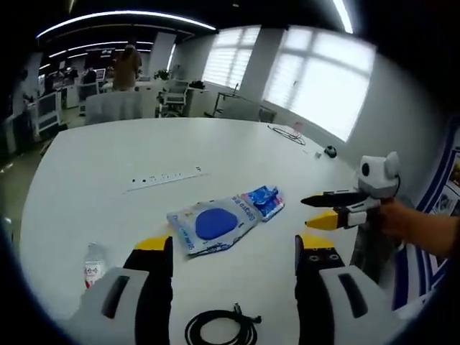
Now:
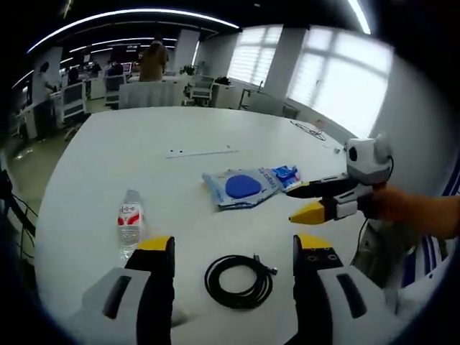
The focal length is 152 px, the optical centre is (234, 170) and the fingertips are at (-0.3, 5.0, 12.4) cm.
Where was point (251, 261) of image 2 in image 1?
[232, 314]
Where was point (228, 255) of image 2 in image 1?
[206, 311]
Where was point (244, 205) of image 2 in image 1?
[218, 249]
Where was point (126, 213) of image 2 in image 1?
[90, 276]
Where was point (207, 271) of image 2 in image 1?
[187, 327]
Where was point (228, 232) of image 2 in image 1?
[203, 283]
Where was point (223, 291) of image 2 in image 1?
[205, 343]
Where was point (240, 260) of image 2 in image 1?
[220, 314]
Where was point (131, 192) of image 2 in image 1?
[92, 245]
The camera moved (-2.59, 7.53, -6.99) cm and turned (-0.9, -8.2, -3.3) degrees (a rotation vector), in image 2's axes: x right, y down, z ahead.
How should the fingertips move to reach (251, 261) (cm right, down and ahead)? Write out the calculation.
In image 1: (232, 314)
Lens distortion: too large to triangulate
Depth by eye: about 24.4 cm
Right of the camera: about 3.2 cm
Down from the camera: about 16.9 cm
From the fingertips = (right, down, depth) - fingertips = (3.2, 16.9, 24.4) - (-0.3, 5.0, 12.4) = (3.5, 11.9, 12.0) cm
Between the fingers? no
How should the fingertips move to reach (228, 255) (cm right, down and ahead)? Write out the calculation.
In image 1: (206, 311)
Lens distortion: too large to triangulate
Depth by eye: about 24.8 cm
Right of the camera: about -1.1 cm
Down from the camera: about 15.6 cm
From the fingertips = (right, down, depth) - fingertips = (-1.1, 15.6, 24.8) - (-0.3, 5.0, 12.4) = (-0.8, 10.6, 12.4) cm
Between the fingers? no
